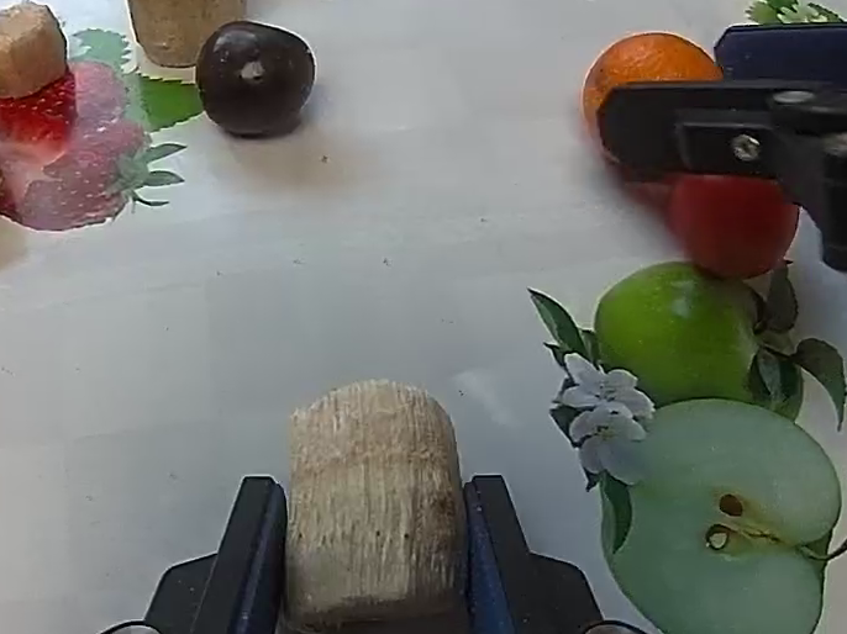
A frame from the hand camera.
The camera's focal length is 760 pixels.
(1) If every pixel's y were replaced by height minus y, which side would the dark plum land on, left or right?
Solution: left
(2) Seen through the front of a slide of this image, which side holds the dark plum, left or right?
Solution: left
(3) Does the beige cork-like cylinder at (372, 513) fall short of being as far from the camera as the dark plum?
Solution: yes
